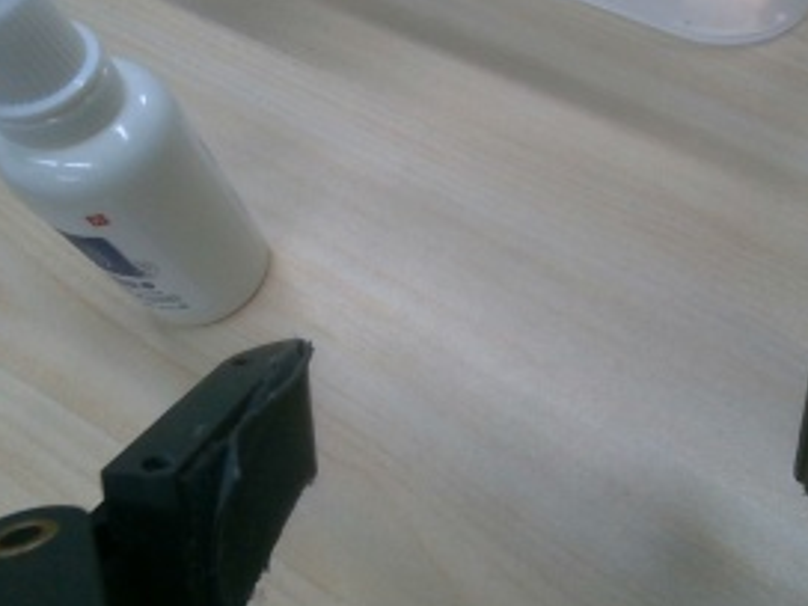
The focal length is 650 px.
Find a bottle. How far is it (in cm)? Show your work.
Location: (120, 182)
Edge pixels: (17, 196), (143, 70)
Apparent size = √((143 − 17)² + (196 − 70)²) = 178 px
Real size ≈ 2.9 cm
Depth = focal length × real size ÷ apparent size = 650 × 2.9 ÷ 178 = 10.6 cm
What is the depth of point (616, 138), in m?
0.165
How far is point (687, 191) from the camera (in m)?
0.158
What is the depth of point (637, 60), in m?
0.175
